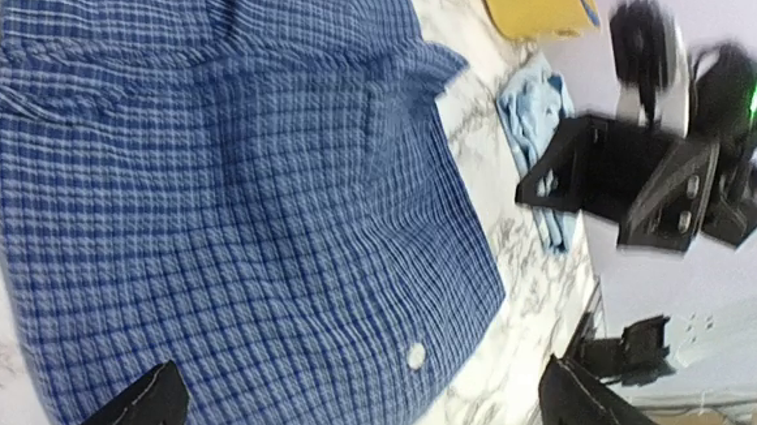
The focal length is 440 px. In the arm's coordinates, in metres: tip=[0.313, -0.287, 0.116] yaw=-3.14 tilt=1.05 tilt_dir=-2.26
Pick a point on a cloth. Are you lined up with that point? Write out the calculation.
Cloth: at (233, 201)
Spot straight below the gripper: (187, 350)
Offset right in the image: about 0.023 m
Offset up in the image: about 0.066 m
Image right, in the arm's axes = (cos(yaw), sin(yaw)) = (cos(-3.14), sin(-3.14)) = (-1.000, -0.002)
Image up, in the arm's axes = (-sin(yaw), cos(yaw)) = (0.002, -1.000)
Move = offset right * image right + offset up * image up = 0.023 * (-1.000, -0.002) + 0.066 * (0.002, -1.000) = (-0.023, -0.066) m
Target = tip + move = (0.313, -0.287) + (-0.023, -0.066) = (0.290, -0.353) m
Length of the move = sqrt((-0.023)^2 + (-0.066)^2) = 0.070 m
Lined up (within 0.02 m)? 0.070 >= 0.02, so no
